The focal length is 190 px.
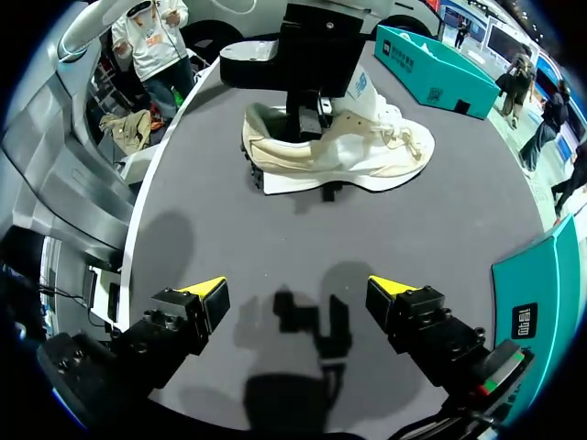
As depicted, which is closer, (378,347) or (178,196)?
(378,347)

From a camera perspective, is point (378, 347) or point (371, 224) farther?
point (371, 224)

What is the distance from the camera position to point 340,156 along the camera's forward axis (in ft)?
0.705

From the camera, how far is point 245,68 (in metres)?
0.122

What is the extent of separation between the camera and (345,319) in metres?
0.195

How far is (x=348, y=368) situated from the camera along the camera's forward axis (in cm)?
16.6

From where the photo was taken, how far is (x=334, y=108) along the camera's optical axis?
0.179m

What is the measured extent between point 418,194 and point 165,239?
40.4 cm

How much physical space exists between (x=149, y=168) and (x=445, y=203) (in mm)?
596

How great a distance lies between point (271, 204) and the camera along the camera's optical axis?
0.881ft

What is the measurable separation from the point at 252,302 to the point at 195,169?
0.250 metres

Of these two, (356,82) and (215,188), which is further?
(215,188)

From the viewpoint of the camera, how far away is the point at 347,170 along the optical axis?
24.0 cm

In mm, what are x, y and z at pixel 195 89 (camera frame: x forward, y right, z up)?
(493, -342, 408)

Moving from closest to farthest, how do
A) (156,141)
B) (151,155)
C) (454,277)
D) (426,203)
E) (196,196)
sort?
(454,277)
(426,203)
(196,196)
(151,155)
(156,141)

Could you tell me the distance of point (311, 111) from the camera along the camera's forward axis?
0.508ft

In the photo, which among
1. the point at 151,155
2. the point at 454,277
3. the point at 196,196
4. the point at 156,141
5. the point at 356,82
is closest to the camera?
the point at 356,82

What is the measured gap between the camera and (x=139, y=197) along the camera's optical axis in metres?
0.314

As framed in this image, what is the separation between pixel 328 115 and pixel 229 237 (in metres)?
0.196

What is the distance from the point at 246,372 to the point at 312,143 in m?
0.284

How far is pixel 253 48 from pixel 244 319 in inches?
11.13

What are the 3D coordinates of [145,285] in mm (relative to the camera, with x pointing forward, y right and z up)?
(226, -247, -121)

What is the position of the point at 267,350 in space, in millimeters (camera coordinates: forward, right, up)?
(184, -36, -165)
